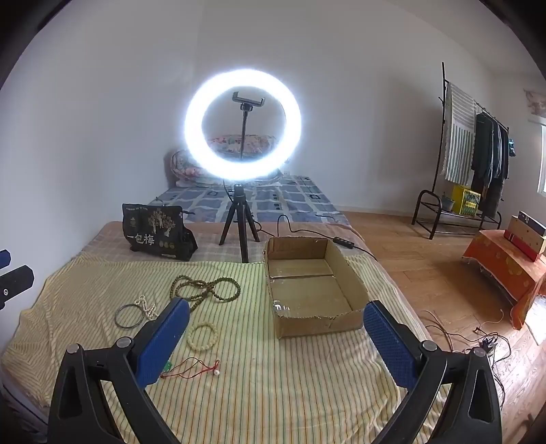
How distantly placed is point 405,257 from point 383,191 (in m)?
0.897

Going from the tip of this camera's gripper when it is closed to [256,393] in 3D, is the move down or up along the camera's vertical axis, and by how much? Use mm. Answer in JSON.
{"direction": "down", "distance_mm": 185}

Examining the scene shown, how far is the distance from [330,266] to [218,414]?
416mm

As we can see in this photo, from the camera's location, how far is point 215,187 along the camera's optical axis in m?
1.260

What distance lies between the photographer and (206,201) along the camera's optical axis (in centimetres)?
100.9

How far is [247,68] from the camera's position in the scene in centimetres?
133.9

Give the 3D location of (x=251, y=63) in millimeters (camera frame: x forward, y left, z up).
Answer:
(1317, 200, 1471)

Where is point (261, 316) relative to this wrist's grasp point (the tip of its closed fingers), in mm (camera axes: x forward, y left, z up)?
(245, 26, -112)

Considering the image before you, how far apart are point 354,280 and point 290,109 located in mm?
395

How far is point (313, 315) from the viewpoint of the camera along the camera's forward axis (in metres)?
0.373

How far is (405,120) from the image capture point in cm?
150.3

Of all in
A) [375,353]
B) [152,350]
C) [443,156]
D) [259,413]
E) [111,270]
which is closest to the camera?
[152,350]

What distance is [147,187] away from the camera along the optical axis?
3.252 ft

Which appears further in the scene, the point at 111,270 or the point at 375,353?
the point at 111,270

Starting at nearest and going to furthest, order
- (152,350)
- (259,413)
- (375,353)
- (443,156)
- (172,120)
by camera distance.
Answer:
1. (152,350)
2. (259,413)
3. (375,353)
4. (172,120)
5. (443,156)

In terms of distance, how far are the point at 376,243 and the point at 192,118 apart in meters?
1.384

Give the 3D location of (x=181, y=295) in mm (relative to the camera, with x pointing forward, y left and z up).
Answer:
(407, 200, -125)

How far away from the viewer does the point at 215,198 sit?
3.419 ft

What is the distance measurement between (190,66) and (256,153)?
42.83 inches

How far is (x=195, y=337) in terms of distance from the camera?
31.7 cm

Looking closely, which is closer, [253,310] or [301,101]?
[253,310]

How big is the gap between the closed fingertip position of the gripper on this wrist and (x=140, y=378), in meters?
0.094

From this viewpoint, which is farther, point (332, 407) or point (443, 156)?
point (443, 156)

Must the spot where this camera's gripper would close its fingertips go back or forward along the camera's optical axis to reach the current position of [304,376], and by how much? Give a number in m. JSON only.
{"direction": "forward", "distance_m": 0.135}

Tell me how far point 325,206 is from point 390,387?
2.986 feet

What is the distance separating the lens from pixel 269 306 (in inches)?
15.78

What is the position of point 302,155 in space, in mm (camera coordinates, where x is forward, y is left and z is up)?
(1715, -236, 708)
